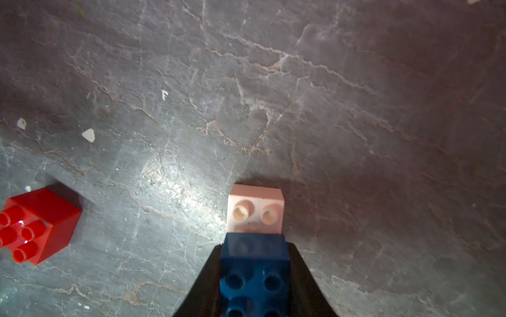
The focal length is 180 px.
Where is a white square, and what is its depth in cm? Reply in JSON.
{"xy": [256, 208], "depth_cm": 9.8}
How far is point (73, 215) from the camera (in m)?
0.124
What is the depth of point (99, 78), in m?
0.115
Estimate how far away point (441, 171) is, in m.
0.111
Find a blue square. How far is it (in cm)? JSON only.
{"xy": [254, 274], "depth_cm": 8.0}
